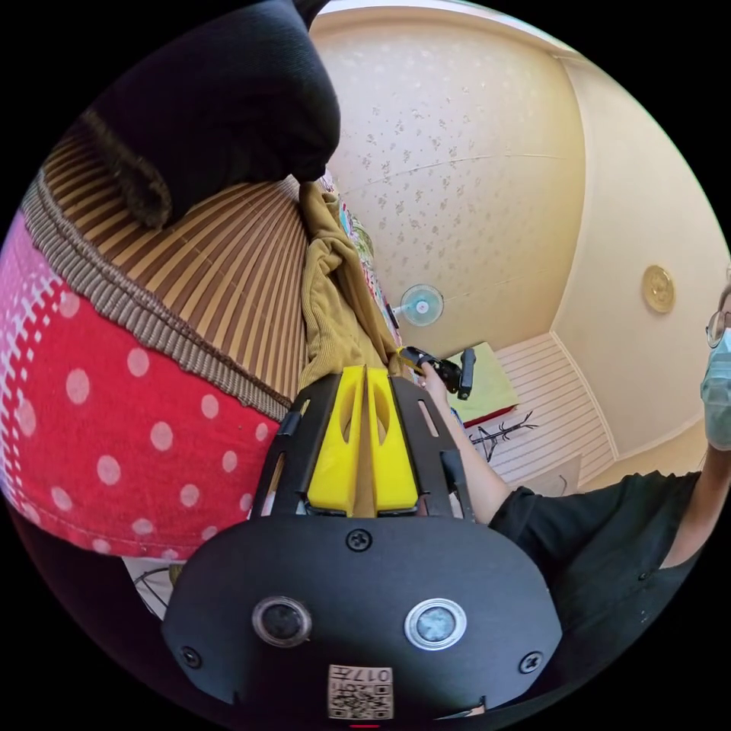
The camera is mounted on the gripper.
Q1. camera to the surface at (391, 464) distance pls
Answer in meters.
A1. The camera is separated from the surface at (391, 464) by 0.07 metres.

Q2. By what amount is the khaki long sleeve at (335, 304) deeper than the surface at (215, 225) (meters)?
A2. The depth of the khaki long sleeve at (335, 304) exceeds that of the surface at (215, 225) by 0.13 metres.

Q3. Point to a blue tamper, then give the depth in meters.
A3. The camera can't see the blue tamper from here.

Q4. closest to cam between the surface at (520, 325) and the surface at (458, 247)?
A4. Checking the surface at (520, 325) against the surface at (458, 247), the one with less depth is the surface at (458, 247).

